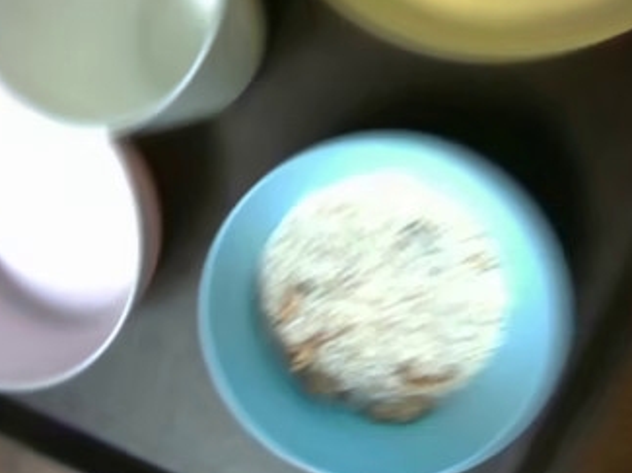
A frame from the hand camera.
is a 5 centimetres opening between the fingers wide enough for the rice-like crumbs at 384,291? no
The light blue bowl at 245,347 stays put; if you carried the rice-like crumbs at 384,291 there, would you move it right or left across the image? left
